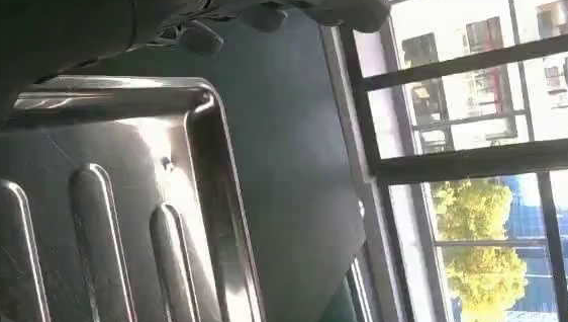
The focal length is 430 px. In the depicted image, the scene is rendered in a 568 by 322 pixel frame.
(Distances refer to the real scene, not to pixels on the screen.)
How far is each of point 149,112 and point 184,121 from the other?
0.095 ft

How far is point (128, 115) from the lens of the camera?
0.233 m

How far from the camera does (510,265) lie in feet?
7.719

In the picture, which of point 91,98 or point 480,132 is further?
point 480,132

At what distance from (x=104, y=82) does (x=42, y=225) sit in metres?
0.074

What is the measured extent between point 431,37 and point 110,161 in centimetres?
261.1

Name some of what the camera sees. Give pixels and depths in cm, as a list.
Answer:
- steel tray (117, 229): 21.7 cm

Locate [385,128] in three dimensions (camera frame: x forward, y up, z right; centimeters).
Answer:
(268.3, 20.1, 61.0)

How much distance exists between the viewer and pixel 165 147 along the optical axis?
255mm

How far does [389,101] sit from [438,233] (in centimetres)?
81.3

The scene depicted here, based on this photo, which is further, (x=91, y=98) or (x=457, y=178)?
(x=457, y=178)

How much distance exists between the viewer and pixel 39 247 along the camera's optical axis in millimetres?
178

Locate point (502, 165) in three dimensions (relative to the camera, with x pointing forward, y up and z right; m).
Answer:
(2.317, -0.022, 1.123)

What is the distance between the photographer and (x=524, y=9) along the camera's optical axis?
2.335m

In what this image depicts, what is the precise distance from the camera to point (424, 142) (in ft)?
8.498

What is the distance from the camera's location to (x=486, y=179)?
2.389 metres

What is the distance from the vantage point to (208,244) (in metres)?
0.269
